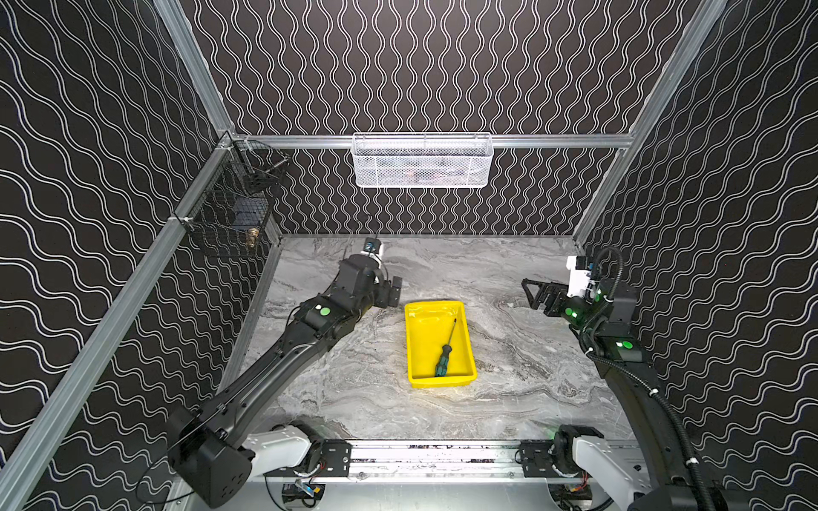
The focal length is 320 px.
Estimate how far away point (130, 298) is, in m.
0.583
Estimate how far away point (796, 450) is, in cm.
53.9
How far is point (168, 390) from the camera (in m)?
0.712
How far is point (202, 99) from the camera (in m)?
0.839
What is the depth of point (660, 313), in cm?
84.8
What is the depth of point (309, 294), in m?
1.067
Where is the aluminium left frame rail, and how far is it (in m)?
(94, 341), 0.530 m
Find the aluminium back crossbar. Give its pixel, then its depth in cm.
(238, 140), 92.9 cm
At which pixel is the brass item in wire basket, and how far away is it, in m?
(251, 236), 0.836 m
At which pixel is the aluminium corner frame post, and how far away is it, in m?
(623, 159), 0.976 m
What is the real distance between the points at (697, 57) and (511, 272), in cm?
71.3
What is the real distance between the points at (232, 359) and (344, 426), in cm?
43.1
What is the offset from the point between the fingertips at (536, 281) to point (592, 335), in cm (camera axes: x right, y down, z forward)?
3.0, 9.3, -18.9
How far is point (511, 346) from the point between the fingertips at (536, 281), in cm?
26.4
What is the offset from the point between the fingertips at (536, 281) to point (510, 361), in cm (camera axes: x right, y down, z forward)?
-1.9, 23.5, 14.2
